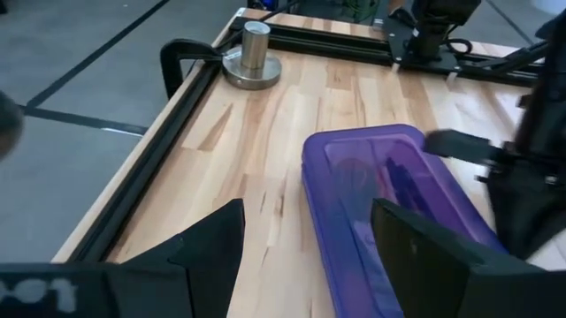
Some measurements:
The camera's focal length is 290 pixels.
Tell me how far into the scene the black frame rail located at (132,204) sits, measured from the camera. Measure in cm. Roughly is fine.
29 cm
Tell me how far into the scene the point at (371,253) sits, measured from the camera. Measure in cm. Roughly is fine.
24 cm
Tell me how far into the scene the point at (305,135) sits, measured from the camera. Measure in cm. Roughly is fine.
39 cm
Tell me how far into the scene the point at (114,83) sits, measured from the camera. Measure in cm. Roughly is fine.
186 cm
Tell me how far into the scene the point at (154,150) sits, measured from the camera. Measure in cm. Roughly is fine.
33 cm
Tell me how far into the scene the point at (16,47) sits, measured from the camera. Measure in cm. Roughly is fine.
206 cm
